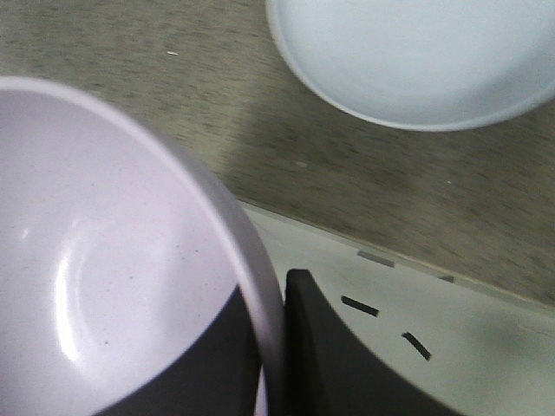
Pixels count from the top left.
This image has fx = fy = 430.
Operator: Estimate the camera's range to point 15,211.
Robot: 0.15 m.
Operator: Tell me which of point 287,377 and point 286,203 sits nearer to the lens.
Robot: Point 287,377.
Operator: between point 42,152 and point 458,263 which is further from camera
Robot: Point 458,263.
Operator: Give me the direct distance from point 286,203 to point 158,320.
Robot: 0.14 m.
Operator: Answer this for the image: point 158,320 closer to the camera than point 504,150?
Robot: Yep.
